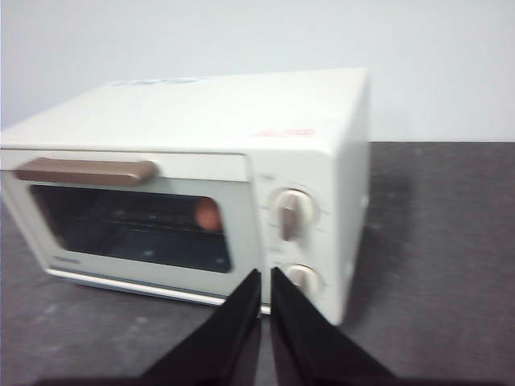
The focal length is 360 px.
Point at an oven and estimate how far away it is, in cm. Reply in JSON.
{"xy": [200, 121], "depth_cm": 31.6}
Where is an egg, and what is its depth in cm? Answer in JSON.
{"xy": [209, 214], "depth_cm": 34.9}
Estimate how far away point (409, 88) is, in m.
0.629
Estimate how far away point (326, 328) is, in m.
0.082
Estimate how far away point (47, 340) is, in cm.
39.0
